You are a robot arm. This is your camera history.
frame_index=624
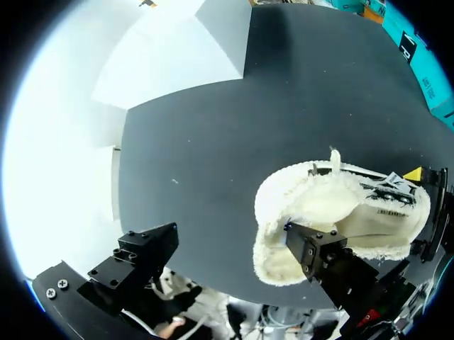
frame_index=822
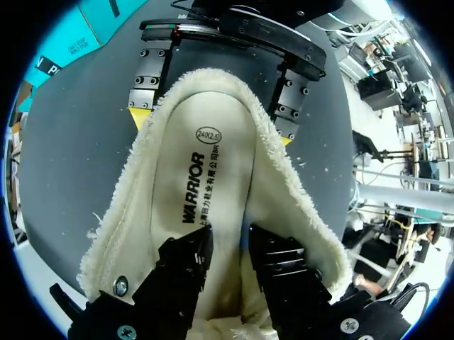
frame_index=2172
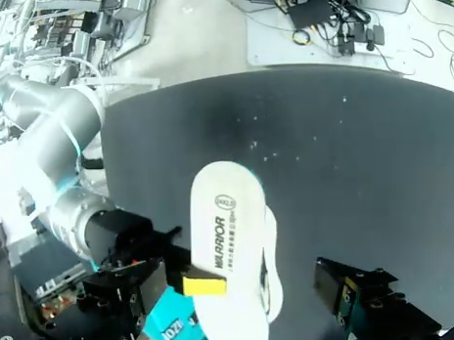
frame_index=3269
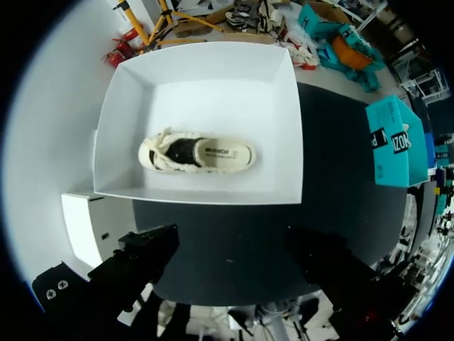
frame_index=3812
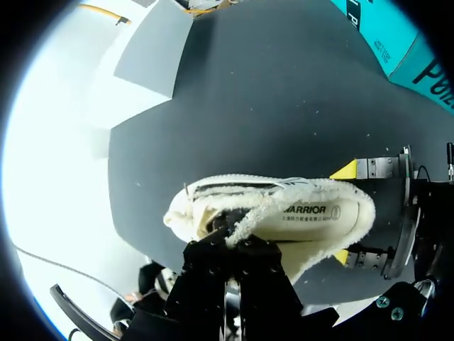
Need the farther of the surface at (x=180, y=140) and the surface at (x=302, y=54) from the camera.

the surface at (x=180, y=140)

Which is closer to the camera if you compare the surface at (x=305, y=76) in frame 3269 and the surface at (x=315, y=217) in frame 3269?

the surface at (x=315, y=217) in frame 3269

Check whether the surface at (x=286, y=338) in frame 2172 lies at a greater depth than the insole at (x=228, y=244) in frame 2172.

yes

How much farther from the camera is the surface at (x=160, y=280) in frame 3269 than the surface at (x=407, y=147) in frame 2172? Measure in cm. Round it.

17 cm

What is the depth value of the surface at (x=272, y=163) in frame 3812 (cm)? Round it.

19 cm

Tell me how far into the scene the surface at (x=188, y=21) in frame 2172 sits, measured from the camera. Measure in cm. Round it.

117 cm

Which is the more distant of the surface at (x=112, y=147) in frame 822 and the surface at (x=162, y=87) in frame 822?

the surface at (x=112, y=147) in frame 822

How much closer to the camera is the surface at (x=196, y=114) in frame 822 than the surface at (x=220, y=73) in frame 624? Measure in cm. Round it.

10 cm

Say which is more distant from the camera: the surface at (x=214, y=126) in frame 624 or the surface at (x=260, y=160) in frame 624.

the surface at (x=214, y=126) in frame 624

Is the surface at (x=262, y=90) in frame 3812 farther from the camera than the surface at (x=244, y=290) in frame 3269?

no

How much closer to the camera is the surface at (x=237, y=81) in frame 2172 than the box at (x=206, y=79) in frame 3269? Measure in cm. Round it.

5 cm

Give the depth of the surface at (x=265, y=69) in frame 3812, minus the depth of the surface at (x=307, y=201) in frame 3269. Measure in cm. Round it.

-16 cm

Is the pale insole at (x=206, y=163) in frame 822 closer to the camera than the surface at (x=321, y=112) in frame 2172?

yes

